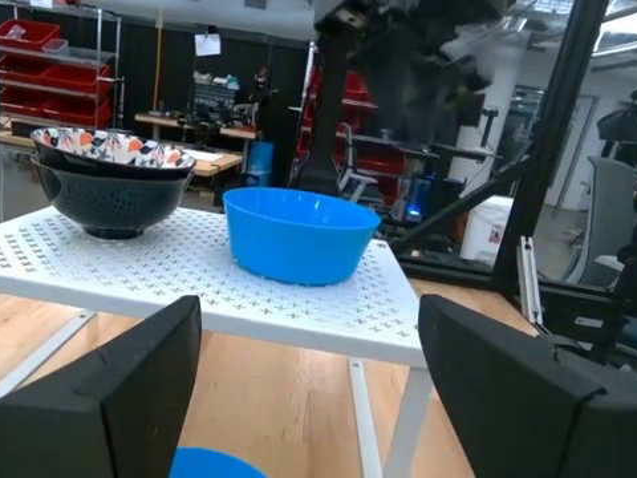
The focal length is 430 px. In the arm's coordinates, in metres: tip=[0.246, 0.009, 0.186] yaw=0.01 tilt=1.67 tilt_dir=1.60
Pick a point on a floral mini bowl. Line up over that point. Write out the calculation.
Floral mini bowl: at (110, 169)
Going straight down, the gripper lands: below the image
Gap right in the image ≈ -0.120 m
Gap up in the image ≈ 0.181 m
Image right, in the arm's axes = (cos(yaw), sin(yaw)) = (cos(0.01), sin(0.01)) = (1.000, 0.010)
Image up, in the arm's axes = (-sin(yaw), cos(yaw)) = (-0.010, 1.000)
Move = gap right × image right + gap up × image up = -0.120 × (1.000, 0.010) + 0.181 × (-0.010, 1.000) = (-0.122, 0.180) m
New position = tip + move = (0.246, 0.009) + (-0.122, 0.180) = (0.124, 0.189) m
Length of the move = √((-0.122)² + 0.180²) = 0.217 m
Lined up before the move (within 0.02 m)? 0.217 ≥ 0.02, so no
